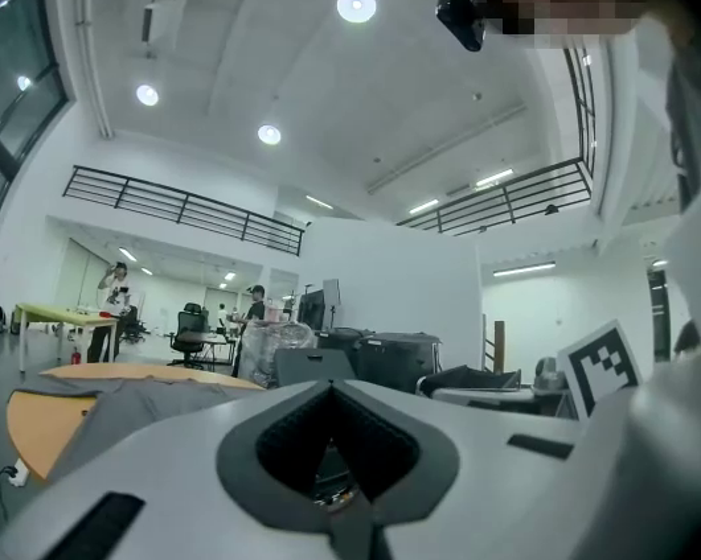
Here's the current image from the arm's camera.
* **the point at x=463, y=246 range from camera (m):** 2.04
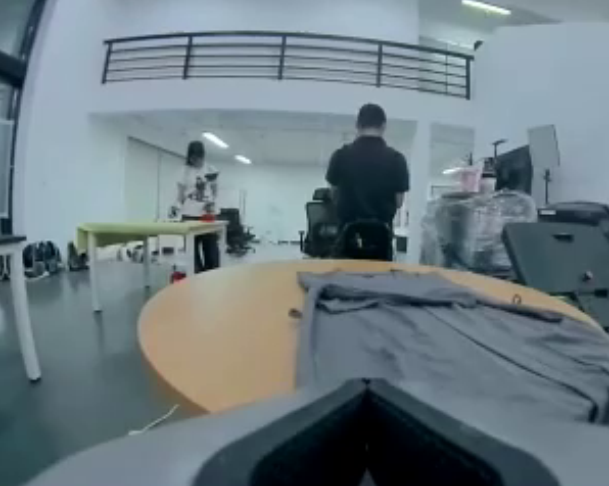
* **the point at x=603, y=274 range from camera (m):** 0.81
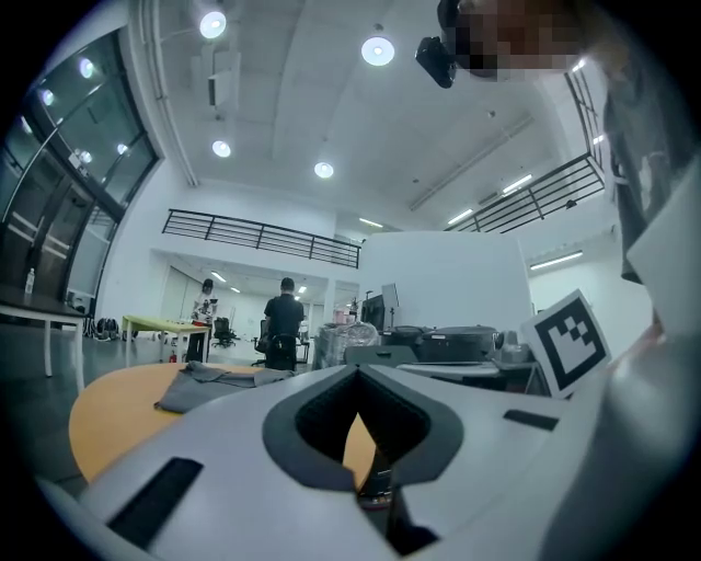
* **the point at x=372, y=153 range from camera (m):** 4.39
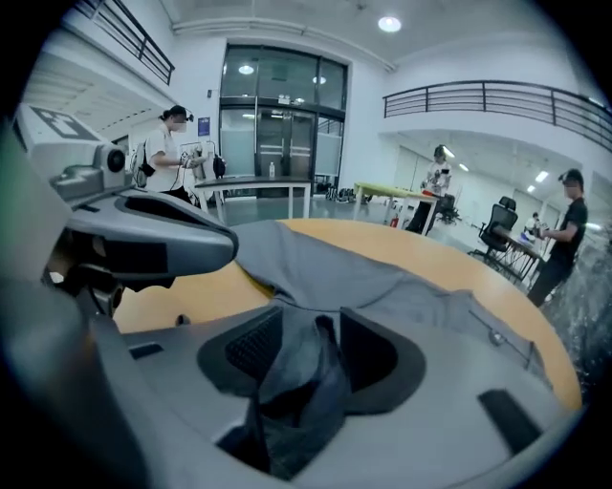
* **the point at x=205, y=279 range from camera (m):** 0.20
